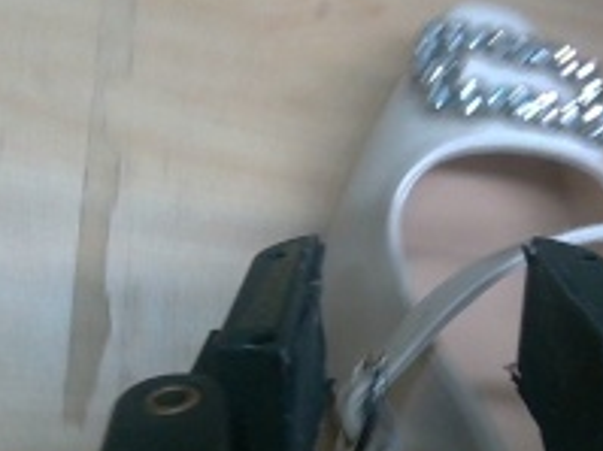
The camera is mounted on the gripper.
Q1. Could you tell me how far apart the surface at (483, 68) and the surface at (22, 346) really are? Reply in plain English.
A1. 13.1 cm or so.

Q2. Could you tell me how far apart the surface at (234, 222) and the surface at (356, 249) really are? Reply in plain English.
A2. 3.6 cm or so.

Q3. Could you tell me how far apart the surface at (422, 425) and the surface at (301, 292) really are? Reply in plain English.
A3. 3.6 cm or so.

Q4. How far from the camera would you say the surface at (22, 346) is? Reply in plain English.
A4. It's about 15.2 cm away.

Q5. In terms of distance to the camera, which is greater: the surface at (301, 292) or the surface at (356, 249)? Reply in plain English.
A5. That would be the surface at (356, 249).

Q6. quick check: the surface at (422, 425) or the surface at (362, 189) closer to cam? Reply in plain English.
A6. Closer: the surface at (422, 425)

